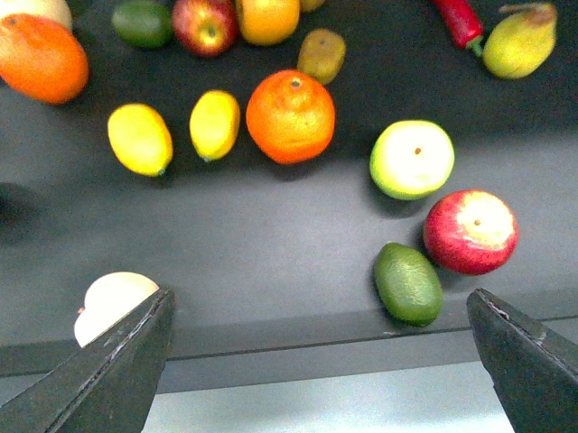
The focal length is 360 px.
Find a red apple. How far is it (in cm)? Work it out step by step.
Pixel: (470, 231)
Opposite edges: (471, 189), (471, 274)
Size in the image = 274 − 189 = 85 px
Real size ≈ 8.3 cm
Distance = focal length × real size / size in the image = 360 × 8.3 / 85 = 35.2 cm
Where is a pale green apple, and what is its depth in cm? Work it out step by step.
Pixel: (412, 159)
Opposite edges: (369, 160), (454, 160)
Size in the image = 454 − 369 = 85 px
Real size ≈ 8.6 cm
Distance = focal length × real size / size in the image = 360 × 8.6 / 85 = 36.4 cm
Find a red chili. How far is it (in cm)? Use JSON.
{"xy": [461, 20], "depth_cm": 47.0}
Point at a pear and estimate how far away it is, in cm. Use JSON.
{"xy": [519, 41], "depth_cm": 41.6}
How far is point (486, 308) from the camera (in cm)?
9.1
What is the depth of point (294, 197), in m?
0.414
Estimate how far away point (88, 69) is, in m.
0.485
